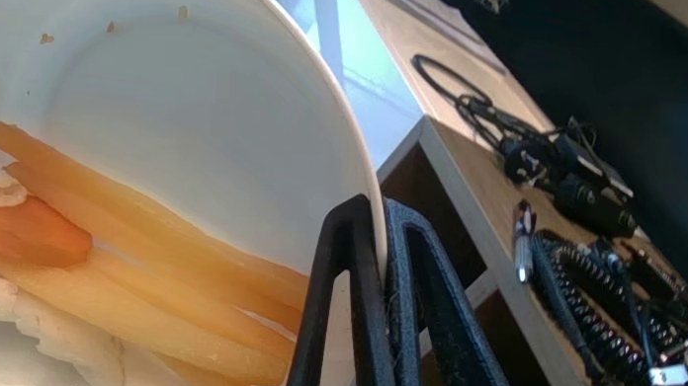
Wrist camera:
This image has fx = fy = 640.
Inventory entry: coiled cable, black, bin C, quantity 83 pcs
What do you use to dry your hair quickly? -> A hair dryer
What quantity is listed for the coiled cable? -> The listed quantity is 83 pcs.
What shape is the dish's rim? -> The rim is curved and looks round.
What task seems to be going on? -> The gripper seems to be holding a dish with food scraps by its rim, perhaps to move or empty it.
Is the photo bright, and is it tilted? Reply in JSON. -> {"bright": true, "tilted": true}
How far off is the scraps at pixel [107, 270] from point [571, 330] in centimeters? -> About 30.4 centimetres, straight-line.
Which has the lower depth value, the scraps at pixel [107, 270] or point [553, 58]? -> The scraps at pixel [107, 270] sits closer.
